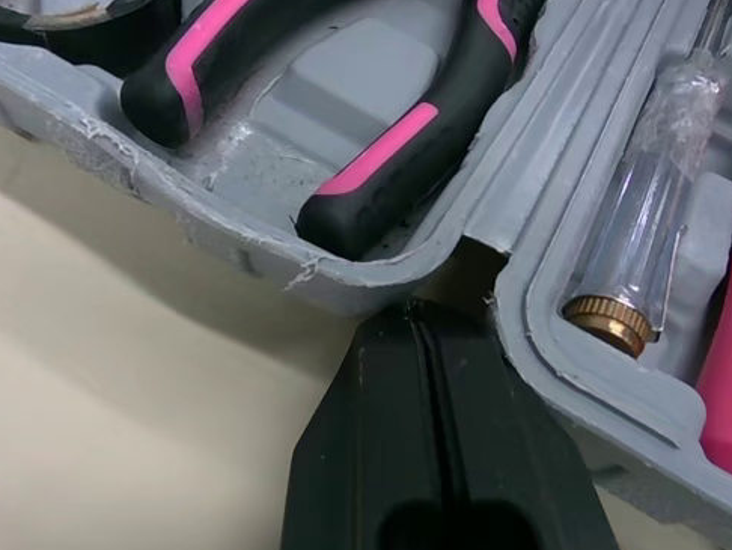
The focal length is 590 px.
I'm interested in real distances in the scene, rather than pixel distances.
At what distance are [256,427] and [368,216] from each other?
0.121 feet

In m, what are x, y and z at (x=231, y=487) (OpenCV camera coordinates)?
(-0.020, 0.031, 0.087)

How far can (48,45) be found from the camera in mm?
99

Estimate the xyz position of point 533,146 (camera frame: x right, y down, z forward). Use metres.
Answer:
(0.029, -0.022, 0.101)

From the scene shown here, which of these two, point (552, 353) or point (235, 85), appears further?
point (235, 85)

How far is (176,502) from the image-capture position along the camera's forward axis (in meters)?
0.085

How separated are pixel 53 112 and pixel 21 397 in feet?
0.143

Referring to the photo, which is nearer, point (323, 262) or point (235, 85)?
point (323, 262)

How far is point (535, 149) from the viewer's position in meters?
0.100

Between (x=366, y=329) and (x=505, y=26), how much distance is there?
0.227ft

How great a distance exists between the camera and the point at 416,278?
82 mm

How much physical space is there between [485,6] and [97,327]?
0.306 ft

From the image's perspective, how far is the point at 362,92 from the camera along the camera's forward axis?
0.361 feet

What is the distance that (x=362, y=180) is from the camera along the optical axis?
90 millimetres

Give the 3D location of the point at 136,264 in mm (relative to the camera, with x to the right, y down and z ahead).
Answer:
(-39, -2, 100)

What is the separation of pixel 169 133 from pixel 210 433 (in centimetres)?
4.8

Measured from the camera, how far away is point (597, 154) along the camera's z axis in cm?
10.0

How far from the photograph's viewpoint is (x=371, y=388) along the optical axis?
7.3 centimetres

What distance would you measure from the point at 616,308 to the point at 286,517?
0.191 ft

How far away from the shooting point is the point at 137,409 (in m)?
0.091
